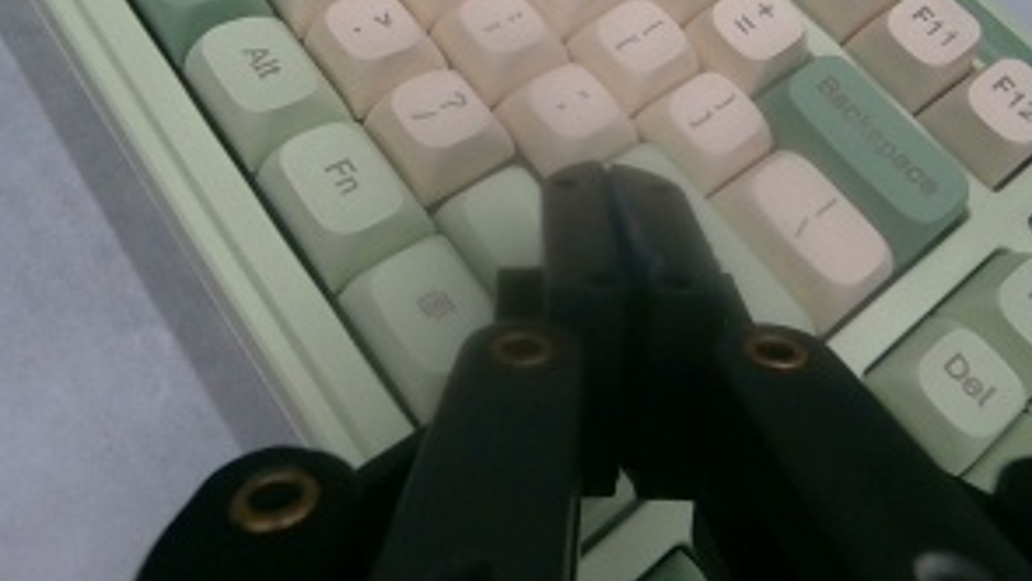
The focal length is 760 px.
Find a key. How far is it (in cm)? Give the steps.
Pixel: (571, 113)
Opposite edges: (524, 148), (610, 95)
Size in the image = √((610 - 524)² + (148 - 95)²) = 101 px
Real size ≈ 1.7 cm
Depth = focal length × real size / size in the image = 760 × 1.7 / 101 = 12.8 cm
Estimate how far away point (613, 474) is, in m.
0.080
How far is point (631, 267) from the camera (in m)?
0.081
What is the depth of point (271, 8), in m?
0.127
